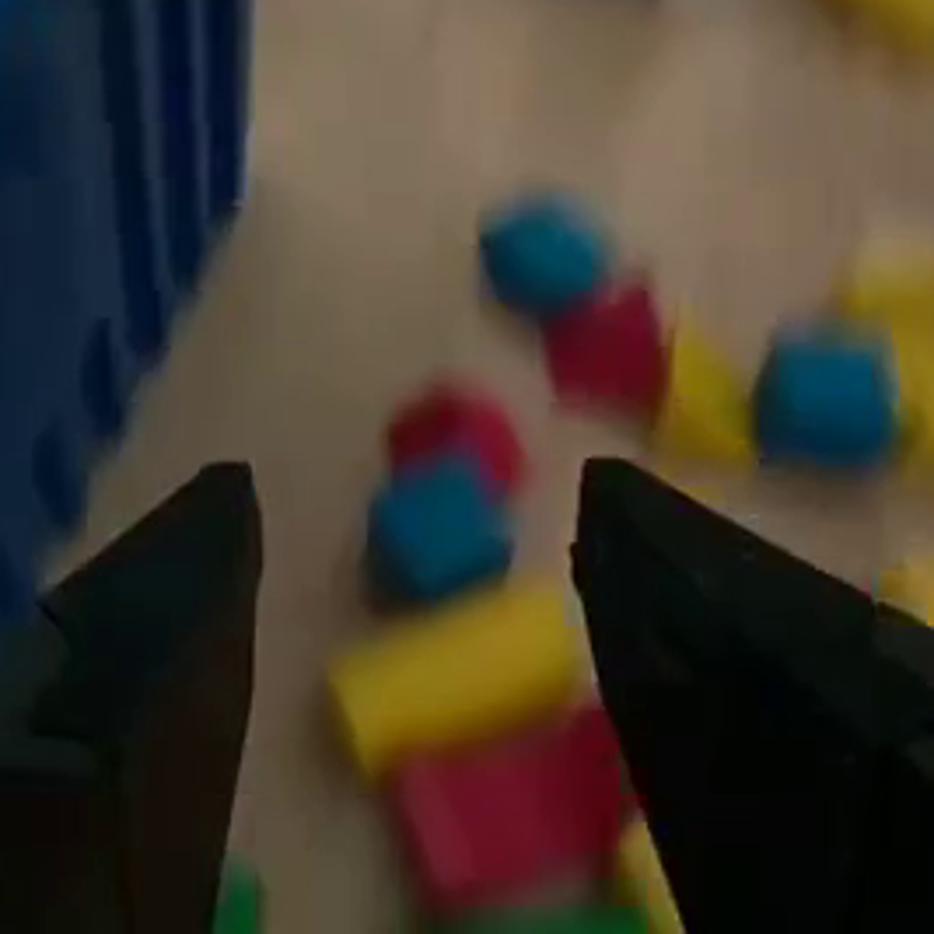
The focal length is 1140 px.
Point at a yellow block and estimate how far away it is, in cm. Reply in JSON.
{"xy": [470, 669], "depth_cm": 27.1}
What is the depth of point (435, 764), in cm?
26.7
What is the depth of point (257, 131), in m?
0.438
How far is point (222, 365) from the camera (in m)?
0.367
